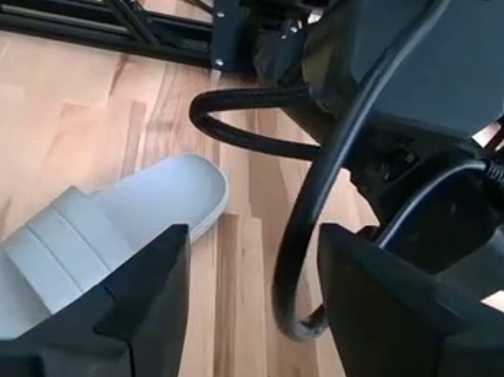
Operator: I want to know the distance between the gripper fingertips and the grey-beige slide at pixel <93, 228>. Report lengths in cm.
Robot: 27.1 centimetres
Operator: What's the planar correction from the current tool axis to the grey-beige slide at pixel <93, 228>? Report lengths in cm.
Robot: 10.5 centimetres left / 11.7 centimetres down
